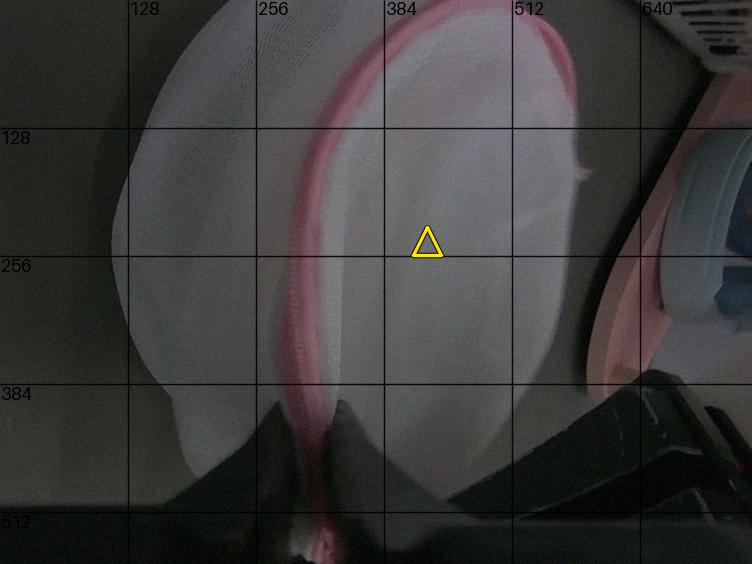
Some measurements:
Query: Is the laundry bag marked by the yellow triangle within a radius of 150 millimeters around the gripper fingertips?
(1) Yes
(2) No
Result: 1
